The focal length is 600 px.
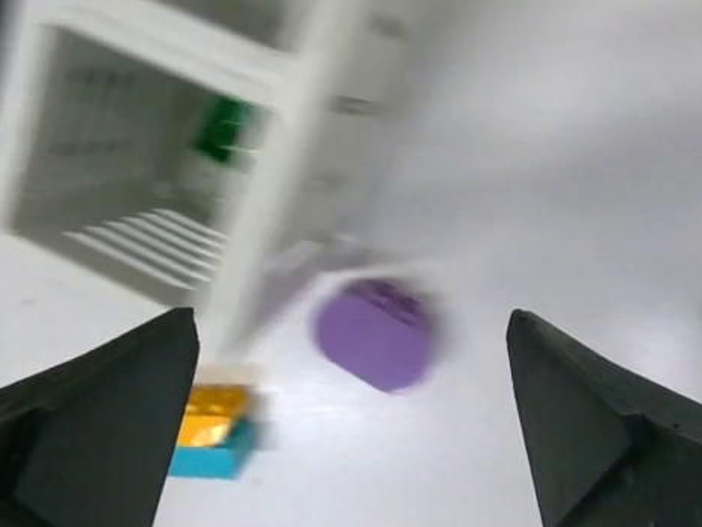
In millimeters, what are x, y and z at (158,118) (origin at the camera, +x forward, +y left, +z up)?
(271, 88, 66)

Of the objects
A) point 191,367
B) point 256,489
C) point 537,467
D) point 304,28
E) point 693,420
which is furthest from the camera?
point 256,489

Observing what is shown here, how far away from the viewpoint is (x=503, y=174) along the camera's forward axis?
0.294m

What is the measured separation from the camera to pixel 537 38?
0.904 feet

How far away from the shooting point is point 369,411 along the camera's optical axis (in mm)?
340

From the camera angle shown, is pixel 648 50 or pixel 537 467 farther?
pixel 648 50

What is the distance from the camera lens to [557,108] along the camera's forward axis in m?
0.281

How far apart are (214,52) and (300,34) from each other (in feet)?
0.089

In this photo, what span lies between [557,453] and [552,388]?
0.039ft

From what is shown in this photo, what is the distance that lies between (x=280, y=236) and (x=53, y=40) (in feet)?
0.312

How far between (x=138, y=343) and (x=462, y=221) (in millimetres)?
213

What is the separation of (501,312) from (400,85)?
0.421ft

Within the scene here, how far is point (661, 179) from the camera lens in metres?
0.279

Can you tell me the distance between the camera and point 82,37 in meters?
0.200

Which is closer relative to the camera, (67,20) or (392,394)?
(67,20)

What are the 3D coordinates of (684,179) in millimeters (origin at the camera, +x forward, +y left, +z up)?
(277, -161, 40)

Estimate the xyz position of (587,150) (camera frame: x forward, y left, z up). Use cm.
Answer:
(28.3, -11.5, 5.5)

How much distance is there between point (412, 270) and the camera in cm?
31.5

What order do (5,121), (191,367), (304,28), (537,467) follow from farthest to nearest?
(5,121) → (304,28) → (191,367) → (537,467)

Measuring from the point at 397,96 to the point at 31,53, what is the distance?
165 mm

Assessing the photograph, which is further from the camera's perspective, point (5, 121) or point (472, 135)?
point (472, 135)

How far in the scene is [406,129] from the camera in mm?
298

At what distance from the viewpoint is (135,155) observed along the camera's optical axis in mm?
266
